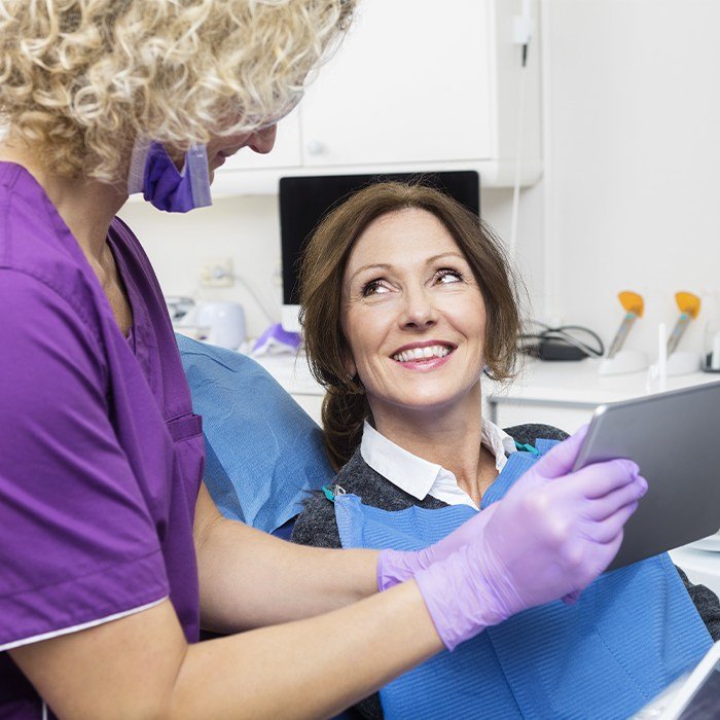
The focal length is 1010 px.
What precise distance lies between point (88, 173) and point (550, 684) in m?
0.81

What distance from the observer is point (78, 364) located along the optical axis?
80 cm

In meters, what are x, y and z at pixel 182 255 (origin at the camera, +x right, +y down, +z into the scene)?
(-0.59, -0.35, 3.37)

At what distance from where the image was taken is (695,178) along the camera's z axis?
2.62m

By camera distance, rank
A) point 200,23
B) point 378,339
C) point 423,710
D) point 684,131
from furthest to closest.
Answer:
point 684,131 > point 378,339 > point 423,710 > point 200,23

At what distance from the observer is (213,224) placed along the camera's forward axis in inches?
129

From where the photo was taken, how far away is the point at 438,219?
1550 millimetres

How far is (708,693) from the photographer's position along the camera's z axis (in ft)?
3.51

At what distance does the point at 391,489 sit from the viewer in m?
1.42

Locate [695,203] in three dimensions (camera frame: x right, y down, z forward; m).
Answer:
(0.87, -0.41, 2.62)

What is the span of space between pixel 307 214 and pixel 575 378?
84 cm

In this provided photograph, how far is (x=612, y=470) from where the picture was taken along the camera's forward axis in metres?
0.99

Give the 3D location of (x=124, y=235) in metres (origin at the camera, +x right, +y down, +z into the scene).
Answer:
(-0.28, -0.15, 1.22)

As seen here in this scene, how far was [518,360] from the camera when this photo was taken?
8.27ft

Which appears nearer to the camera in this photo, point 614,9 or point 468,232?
point 468,232

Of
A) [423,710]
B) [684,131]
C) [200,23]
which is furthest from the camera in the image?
[684,131]

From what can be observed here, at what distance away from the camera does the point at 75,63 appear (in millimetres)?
841

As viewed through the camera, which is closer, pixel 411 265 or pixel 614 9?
pixel 411 265

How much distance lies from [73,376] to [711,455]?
2.37 feet

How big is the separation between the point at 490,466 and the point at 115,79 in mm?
915

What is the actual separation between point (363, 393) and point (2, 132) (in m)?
0.79

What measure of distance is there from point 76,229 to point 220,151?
0.53 feet

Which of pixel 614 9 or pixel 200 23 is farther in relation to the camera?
pixel 614 9
